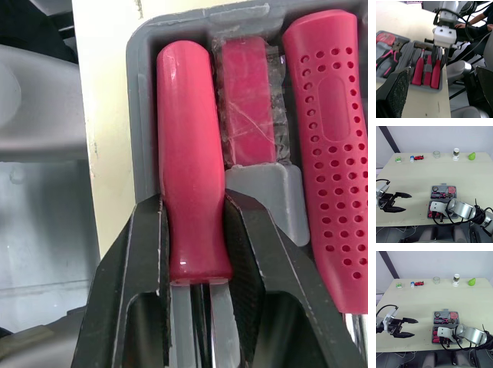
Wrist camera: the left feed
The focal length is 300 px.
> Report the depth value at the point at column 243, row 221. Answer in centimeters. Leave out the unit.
7.5
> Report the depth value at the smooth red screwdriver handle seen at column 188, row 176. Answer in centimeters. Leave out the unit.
8.6
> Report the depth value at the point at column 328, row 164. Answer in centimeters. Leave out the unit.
10.1
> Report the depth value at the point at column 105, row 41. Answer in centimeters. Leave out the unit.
12.3
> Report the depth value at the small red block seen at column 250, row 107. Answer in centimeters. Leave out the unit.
10.3
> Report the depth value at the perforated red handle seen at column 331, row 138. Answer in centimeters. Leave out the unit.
10.0
